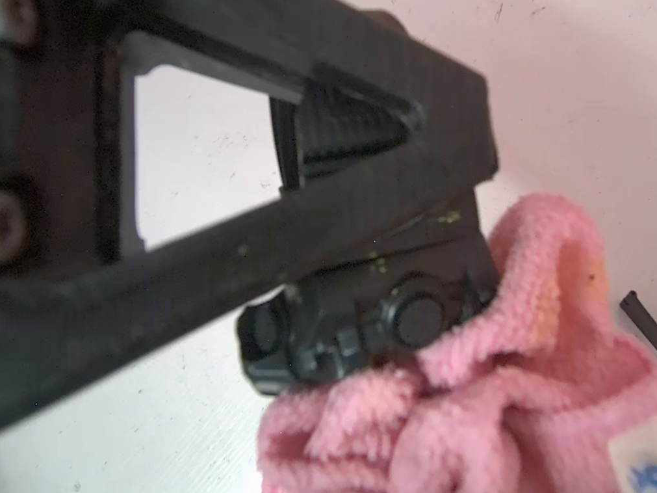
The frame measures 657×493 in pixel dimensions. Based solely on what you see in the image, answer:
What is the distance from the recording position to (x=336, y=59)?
64 millimetres

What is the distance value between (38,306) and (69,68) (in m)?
0.026

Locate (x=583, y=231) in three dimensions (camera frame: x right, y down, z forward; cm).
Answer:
(5.0, -0.3, 7.8)

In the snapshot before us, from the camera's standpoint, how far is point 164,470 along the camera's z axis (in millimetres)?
305

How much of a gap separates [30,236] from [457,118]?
0.183 feet

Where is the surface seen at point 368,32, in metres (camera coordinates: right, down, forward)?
(0.006, -0.031, 0.065)

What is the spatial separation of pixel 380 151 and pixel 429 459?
0.146ft

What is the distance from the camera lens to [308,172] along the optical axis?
6.7 cm

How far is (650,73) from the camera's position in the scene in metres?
0.252

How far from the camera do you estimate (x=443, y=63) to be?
0.222 feet

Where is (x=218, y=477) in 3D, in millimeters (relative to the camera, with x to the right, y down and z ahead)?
(-61, 126, 292)

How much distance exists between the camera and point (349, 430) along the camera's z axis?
2.96 inches

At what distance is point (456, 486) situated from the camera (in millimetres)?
67

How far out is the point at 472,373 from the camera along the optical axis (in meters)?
0.074

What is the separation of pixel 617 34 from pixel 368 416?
0.322 meters

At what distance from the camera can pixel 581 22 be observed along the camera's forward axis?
0.277 meters
